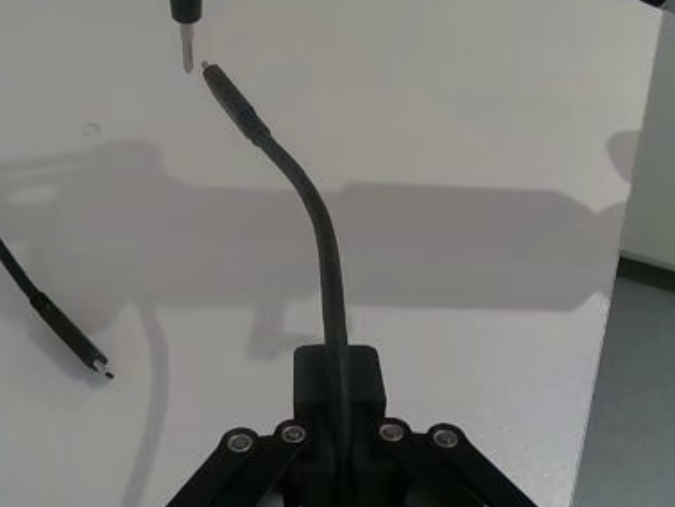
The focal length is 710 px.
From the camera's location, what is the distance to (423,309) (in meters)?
0.29

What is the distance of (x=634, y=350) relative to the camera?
1019mm

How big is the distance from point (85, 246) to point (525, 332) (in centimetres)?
18.4

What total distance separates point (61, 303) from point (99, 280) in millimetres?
17

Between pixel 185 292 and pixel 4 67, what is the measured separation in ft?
0.55

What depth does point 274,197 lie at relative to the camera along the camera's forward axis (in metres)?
0.32

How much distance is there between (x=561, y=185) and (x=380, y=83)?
0.10 metres

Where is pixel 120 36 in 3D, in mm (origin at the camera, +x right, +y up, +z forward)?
(-115, 114, 374)

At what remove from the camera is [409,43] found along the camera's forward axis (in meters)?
0.39

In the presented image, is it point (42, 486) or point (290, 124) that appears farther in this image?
point (290, 124)

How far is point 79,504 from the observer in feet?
0.78

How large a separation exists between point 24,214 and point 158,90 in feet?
0.31

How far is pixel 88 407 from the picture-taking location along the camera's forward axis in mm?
255

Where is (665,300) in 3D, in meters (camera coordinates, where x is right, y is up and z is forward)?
(0.494, -0.071, 1.076)

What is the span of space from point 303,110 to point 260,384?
5.87 inches

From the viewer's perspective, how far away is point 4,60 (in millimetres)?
355

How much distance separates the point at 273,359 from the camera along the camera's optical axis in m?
0.27

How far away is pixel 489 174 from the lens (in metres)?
0.34

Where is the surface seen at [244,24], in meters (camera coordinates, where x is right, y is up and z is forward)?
(-0.051, 0.124, 0.389)
